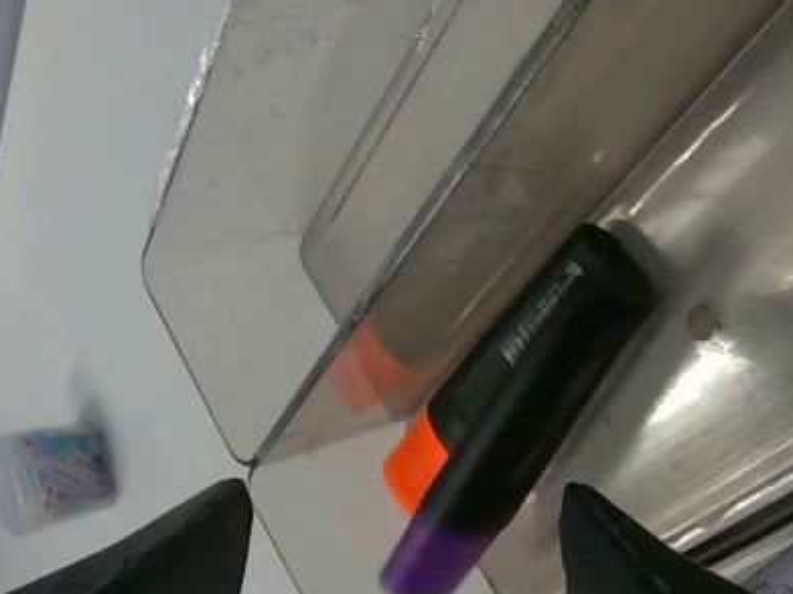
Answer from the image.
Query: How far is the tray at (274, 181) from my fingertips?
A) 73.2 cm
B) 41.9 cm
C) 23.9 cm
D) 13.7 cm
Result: D
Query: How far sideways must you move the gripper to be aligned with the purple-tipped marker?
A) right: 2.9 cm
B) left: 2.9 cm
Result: A
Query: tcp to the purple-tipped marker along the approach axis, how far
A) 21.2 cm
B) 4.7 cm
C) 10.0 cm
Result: B
